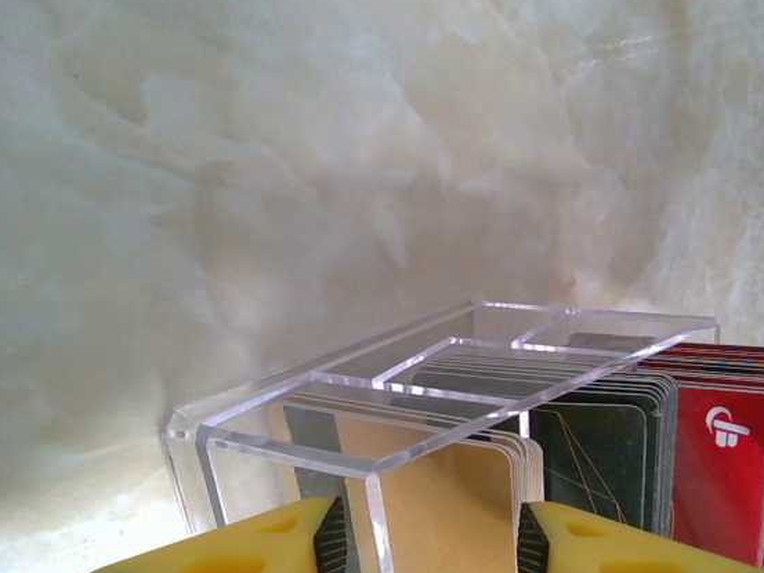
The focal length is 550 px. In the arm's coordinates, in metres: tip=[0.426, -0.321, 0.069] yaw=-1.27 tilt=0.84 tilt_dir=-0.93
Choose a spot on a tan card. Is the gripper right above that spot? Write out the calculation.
Tan card: at (452, 565)
Going straight down, the gripper lands at: (388, 501)
Offset right in the picture ≈ 0.010 m
Offset up in the picture ≈ -0.016 m
Picture right, in the arm's axes = (cos(yaw), sin(yaw)) = (cos(-1.27), sin(-1.27)) = (0.296, -0.955)
Picture up, in the arm's axes = (-sin(yaw), cos(yaw)) = (0.955, 0.296)
Move = offset right * picture right + offset up * picture up = 0.010 * (0.296, -0.955) + (-0.016) * (0.955, 0.296) = (-0.012, -0.014) m
New position = tip + move = (0.426, -0.321) + (-0.012, -0.014) = (0.414, -0.335) m
Distance to move = sqrt((-0.012)^2 + (-0.014)^2) = 0.018 m
Lined up (within 0.02 m)? 0.018 < 0.02, so yes
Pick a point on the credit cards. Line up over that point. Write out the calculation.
Credit cards: at (618, 463)
Going straight down, the gripper lands at: (388, 501)
Offset right in the picture ≈ 0.040 m
Offset up in the picture ≈ 0.002 m
Picture right, in the arm's axes = (cos(yaw), sin(yaw)) = (cos(-1.27), sin(-1.27)) = (0.296, -0.955)
Picture up, in the arm's axes = (-sin(yaw), cos(yaw)) = (0.955, 0.296)
Move = offset right * picture right + offset up * picture up = 0.040 * (0.296, -0.955) + 0.002 * (0.955, 0.296) = (0.014, -0.038) m
New position = tip + move = (0.426, -0.321) + (0.014, -0.038) = (0.440, -0.359) m
Distance to move = sqrt(0.014^2 + (-0.038)^2) = 0.040 m
Lined up before moving (within 0.02 m)? 0.040 >= 0.02, so no
